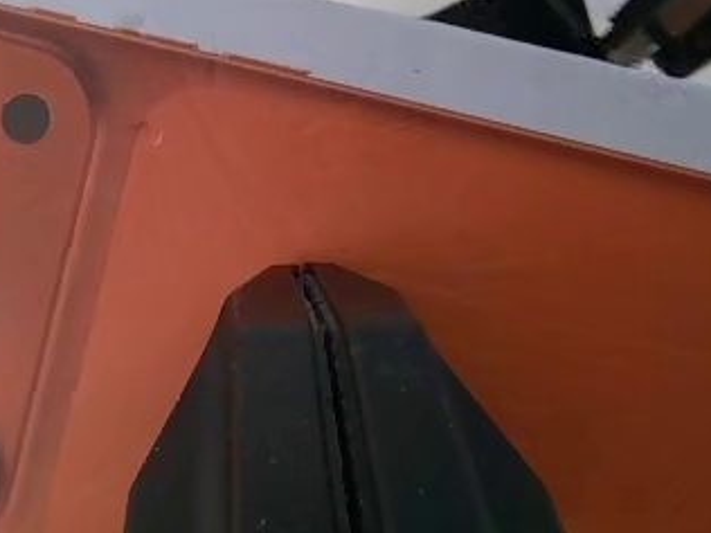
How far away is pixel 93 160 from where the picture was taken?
108 mm

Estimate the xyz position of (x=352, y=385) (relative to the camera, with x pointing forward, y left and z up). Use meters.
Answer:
(0.071, 0.000, -0.009)

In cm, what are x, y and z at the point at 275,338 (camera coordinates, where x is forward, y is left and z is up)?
(7.6, 0.7, -0.6)

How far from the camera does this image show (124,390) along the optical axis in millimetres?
110

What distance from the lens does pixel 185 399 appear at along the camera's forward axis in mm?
72

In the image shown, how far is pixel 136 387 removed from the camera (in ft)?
0.360

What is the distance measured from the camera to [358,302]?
0.287 ft

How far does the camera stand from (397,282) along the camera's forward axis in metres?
0.106

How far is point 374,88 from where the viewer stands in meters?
0.105

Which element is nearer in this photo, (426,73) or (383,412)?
(383,412)

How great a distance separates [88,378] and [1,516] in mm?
23

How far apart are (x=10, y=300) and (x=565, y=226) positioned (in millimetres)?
68

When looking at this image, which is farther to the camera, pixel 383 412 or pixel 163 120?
pixel 163 120

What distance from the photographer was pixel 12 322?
0.360 ft

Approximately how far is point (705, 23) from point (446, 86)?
11.3 centimetres

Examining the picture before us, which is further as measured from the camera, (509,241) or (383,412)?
(509,241)

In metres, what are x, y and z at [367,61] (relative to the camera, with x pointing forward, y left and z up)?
(0.105, -0.001, 0.024)

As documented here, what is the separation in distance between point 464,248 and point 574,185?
0.046ft

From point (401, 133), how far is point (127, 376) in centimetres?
4.5

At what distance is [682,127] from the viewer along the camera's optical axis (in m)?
0.104
